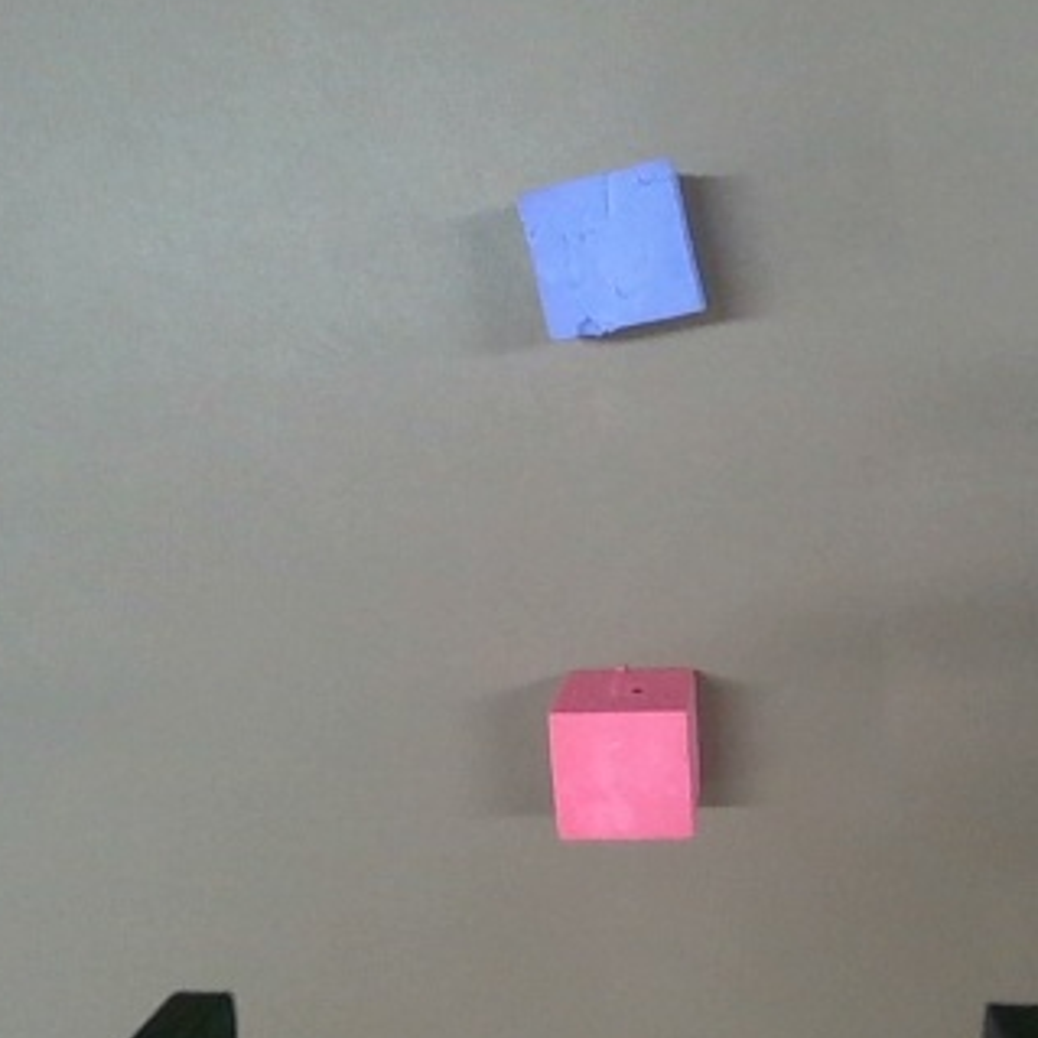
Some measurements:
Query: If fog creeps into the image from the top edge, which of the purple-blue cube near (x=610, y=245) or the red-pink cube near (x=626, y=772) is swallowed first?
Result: the purple-blue cube
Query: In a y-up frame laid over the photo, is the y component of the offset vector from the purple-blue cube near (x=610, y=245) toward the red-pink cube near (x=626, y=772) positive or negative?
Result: negative
